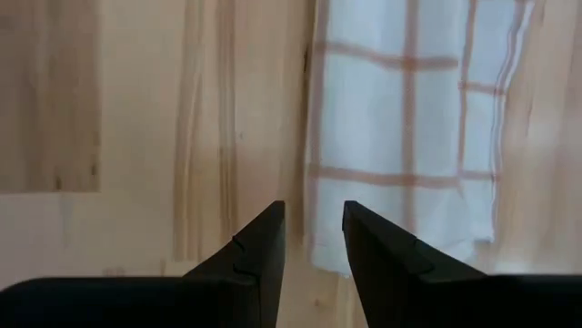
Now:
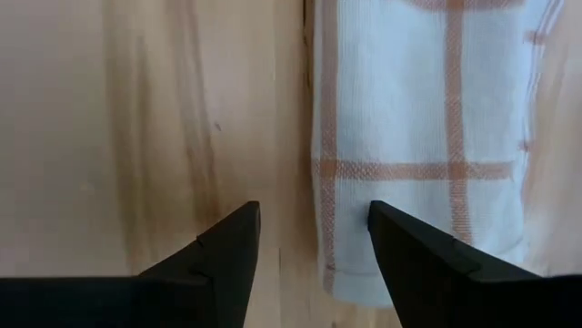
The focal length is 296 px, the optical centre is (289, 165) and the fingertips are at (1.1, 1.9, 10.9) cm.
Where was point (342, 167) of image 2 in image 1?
[324, 171]
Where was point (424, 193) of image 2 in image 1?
[383, 195]
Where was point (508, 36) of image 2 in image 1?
[447, 88]
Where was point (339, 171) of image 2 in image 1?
[322, 173]
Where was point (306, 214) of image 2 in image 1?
[297, 200]
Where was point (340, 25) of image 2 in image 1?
[328, 75]
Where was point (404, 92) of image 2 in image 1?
[374, 121]
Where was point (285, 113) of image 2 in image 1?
[287, 130]
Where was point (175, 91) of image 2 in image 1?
[216, 111]
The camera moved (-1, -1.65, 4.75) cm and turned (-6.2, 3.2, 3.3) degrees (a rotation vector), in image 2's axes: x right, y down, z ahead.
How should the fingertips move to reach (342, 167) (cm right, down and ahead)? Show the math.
In image 1: (324, 171)
Lens distortion: small
With the camera's turn undone = (324, 171) rotated by (6.2, -3.2, -3.3) degrees = (307, 137)
Shift in x = 307 - 342 = -35 px
Pixels from centre = 307 - 289 = 18 px
Depth = (focal length × move right - pixels from centre × move ahead) / shift = (296 × (-1) - 18 × 4.75) / (-35) = (-296 - 85.5) / (-35) = -381.5 / (-35) = 10.9 cm
Right of the camera = (x - centre x) × depth / focal length = (342 - 289) × 10.9 / 296 = 2.0 cm
Down from the camera = (y - centre y) × depth / focal length = (167 - 165) × 10.9 / 296 = 0.1 cm
Offset = (right, down, depth) - fingertips = (2.0, 0.1, 10.9) - (1.1, 1.9, 10.9) = (0.9, -1.8, 0.0) cm
Between the fingers? maybe
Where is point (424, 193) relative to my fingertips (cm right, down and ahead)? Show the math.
In image 1: (383, 195)
Lens distortion: small
With the camera's turn undone = (383, 195) rotated by (6.2, -3.2, -3.3) degrees = (365, 158)
Shift in x = 365 - 424 = -59 px
Pixels from centre = 365 - 289 = 76 px
Depth = (focal length × move right - pixels from centre × move ahead) / shift = (296 × (-1) - 76 × 4.75) / (-59) = (-296 - 361) / (-59) = -657 / (-59) = 11.1 cm
Right of the camera = (x - centre x) × depth / focal length = (424 - 289) × 11.1 / 296 = 5.1 cm
Down from the camera = (y - centre y) × depth / focal length = (193 - 165) × 11.1 / 296 = 1.1 cm
Offset = (right, down, depth) - fingertips = (5.1, 1.1, 11.1) - (1.1, 1.9, 10.9) = (4.0, -0.8, 0.2) cm
Between the fingers? maybe
